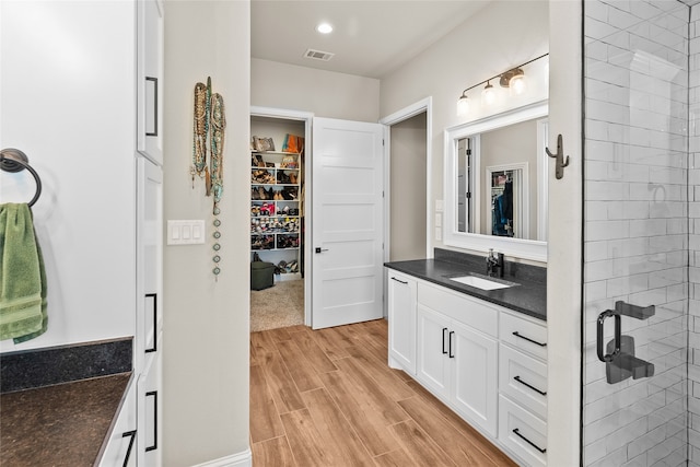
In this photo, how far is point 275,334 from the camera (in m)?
3.76

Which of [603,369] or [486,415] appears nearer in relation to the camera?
[603,369]

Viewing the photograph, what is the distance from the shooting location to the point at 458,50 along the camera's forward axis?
9.63 ft

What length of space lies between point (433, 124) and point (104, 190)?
2.79 metres

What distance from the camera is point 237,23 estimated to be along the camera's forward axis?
1.63m

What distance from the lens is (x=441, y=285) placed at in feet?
7.54

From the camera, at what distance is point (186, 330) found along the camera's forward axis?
1604mm

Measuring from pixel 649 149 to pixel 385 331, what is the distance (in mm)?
2983

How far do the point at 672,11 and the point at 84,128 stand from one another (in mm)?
1916

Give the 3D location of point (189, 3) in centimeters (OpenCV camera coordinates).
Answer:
(-70, -100, 156)

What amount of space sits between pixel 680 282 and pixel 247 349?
1784 mm

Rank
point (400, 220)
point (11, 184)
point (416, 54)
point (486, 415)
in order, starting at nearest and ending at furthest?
point (11, 184), point (486, 415), point (416, 54), point (400, 220)

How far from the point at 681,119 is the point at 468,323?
1326 millimetres

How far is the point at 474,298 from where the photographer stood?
203 centimetres

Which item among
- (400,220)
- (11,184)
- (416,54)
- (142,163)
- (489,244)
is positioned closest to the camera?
(11,184)

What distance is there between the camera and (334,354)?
3213 millimetres

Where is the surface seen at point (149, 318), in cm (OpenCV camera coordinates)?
(-74, 31, 131)

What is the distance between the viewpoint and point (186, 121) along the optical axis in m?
1.57

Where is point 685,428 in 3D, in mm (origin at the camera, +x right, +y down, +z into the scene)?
(1256, 730, 1342)

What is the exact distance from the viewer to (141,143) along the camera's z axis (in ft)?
3.40

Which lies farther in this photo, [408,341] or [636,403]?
[408,341]

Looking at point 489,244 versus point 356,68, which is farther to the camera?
point 356,68

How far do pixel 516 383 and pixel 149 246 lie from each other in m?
1.77
